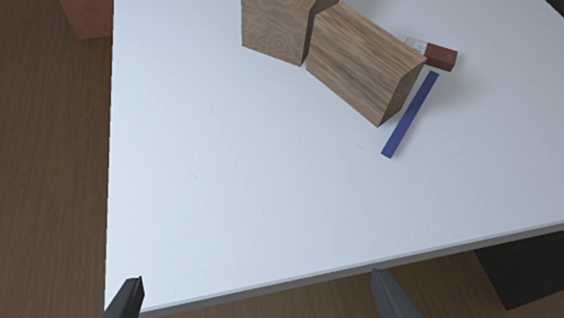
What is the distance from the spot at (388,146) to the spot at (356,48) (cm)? 9.5
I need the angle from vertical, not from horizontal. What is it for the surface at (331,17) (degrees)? 90
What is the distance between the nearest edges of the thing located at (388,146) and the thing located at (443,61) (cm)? 1.5
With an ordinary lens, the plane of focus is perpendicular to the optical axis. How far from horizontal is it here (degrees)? 32
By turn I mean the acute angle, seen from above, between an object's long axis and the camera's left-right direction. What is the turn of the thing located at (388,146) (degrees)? 57
